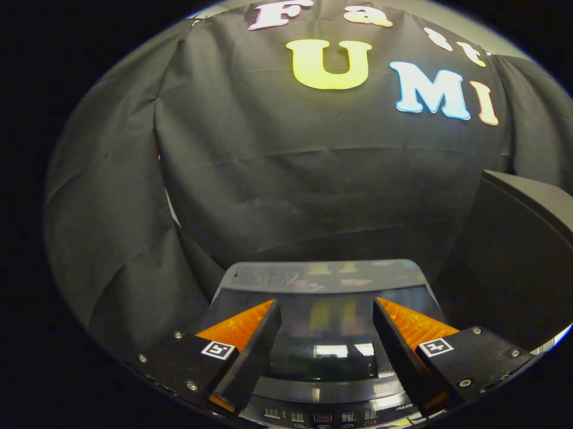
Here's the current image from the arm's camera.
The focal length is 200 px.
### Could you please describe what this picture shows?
A fisheye view shows a gripper with two black and orange fingers in front of a dark, glossy-topped object, with colourful letters on a black cloth backdrop behind it.

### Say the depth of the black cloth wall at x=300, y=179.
Looks like 27.7 inches.

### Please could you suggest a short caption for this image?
Open gripper facing a black cloth backdrop

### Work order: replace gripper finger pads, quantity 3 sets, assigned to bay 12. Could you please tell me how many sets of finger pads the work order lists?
The work order lists 3 sets of finger pads.

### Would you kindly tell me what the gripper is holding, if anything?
The gripper doesn't appear to be holding anything, as its fingers are apart with nothing clasped between them.

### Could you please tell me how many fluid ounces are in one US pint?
There are 16 US fluid ounces in one US pint.

